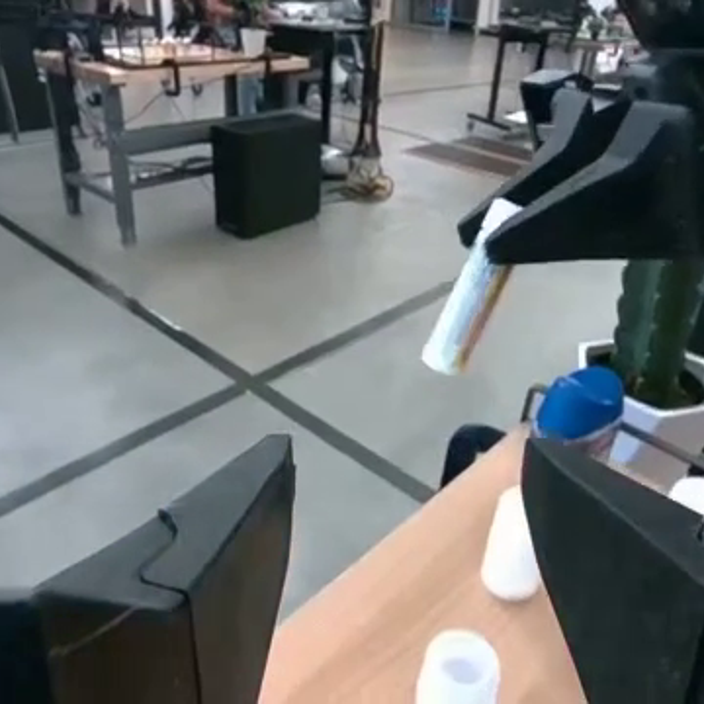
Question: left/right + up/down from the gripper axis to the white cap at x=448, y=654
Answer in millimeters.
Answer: 26 right; 154 down

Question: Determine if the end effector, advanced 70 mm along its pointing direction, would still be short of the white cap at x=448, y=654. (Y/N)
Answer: Y.

